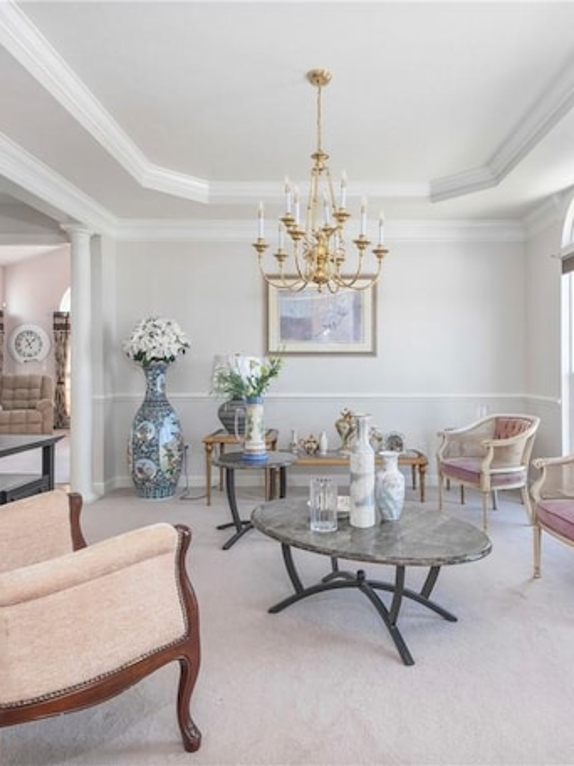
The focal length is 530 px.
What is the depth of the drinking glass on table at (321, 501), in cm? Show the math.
Edge pixels: (322, 477), (322, 533)
Real size ≈ 25.7 cm
Apparent size = 533 - 477 = 56 px
Distance from the camera = focal length × real size / apparent size = 530 × 25.7 / 56 = 243.2 cm
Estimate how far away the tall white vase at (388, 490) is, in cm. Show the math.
Edge pixels: (392, 450), (389, 521)
Real size ≈ 33.6 cm
Apparent size = √((392 - 389)² + (521 - 450)²) = 71 px
Distance from the camera = focal length × real size / apparent size = 530 × 33.6 / 71 = 250.8 cm
